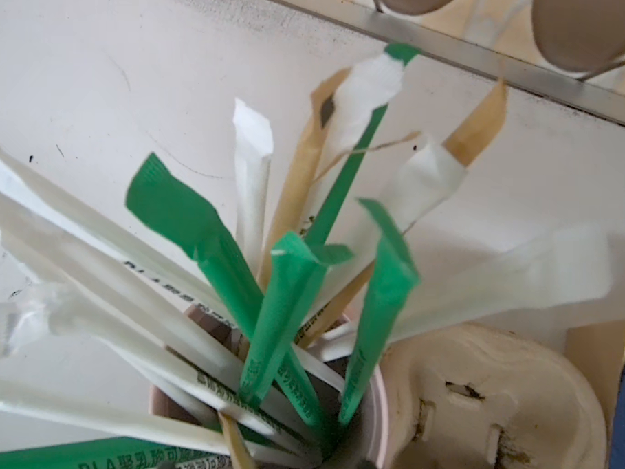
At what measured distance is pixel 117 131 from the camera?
33.9 cm

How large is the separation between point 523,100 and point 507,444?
0.732ft

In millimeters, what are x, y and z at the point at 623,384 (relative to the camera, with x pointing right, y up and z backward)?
(151, -69, -250)

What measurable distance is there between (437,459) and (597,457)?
71 mm

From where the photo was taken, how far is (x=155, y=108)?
0.346 m

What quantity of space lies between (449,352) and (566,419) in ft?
0.193

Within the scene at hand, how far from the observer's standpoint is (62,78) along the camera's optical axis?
1.151 ft

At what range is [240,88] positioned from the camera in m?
0.353

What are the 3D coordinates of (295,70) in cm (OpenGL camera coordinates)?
(-1.5, 11.9, -35.8)

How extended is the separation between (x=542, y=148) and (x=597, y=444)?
7.39 inches

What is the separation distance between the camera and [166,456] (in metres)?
0.139

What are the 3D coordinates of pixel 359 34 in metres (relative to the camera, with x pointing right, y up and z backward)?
(0.034, 0.147, -0.368)

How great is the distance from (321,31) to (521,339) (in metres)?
0.254

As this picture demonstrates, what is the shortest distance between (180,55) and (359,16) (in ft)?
0.478

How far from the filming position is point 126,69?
1.164 feet

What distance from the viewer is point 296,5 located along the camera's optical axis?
1.226 ft

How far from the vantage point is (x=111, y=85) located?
350 mm

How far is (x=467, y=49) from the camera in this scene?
36.7 cm
